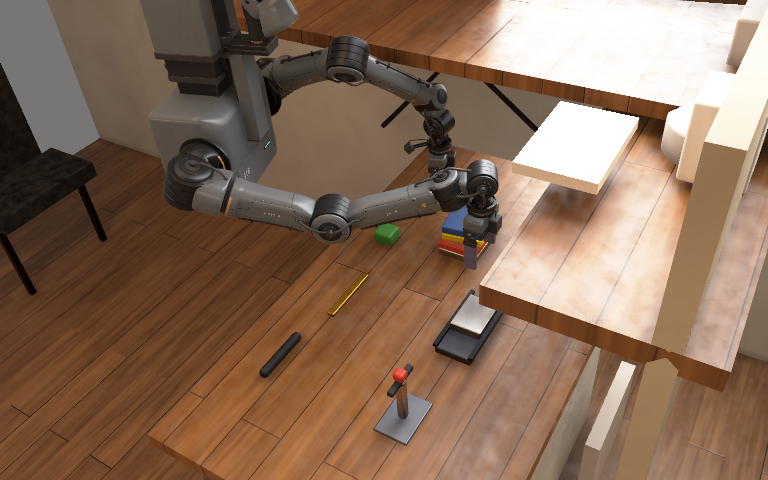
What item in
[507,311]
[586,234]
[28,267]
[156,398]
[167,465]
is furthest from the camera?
[28,267]

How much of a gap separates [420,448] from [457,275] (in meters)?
0.575

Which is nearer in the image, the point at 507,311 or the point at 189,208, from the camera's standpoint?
the point at 507,311

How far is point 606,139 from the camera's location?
1.407m

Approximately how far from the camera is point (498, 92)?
2.781 meters

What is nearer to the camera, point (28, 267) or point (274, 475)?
point (274, 475)

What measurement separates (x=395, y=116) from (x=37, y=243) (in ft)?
7.380

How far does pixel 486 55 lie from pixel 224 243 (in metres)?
2.463

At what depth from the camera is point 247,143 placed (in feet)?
5.818

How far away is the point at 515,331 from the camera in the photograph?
1.830 m

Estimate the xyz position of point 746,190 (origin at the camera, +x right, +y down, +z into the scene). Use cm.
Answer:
(72.4, -9.9, 140.4)

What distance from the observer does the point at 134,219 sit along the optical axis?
13.445 ft

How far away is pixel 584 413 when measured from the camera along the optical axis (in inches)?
108.94

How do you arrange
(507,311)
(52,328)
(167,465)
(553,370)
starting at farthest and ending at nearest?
(52,328), (167,465), (553,370), (507,311)

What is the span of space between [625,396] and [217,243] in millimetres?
2298

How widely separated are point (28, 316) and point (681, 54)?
3.223 meters

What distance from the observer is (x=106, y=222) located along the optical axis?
4.095 meters

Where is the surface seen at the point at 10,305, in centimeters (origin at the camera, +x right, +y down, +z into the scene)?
(-191.7, 33.6, 360.8)

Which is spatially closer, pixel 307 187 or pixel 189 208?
pixel 189 208

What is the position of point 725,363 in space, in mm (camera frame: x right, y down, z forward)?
(526, 190, 1083)

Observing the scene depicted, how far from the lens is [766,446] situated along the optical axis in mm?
2705

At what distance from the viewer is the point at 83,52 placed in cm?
434.0

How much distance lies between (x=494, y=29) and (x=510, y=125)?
3.831 feet
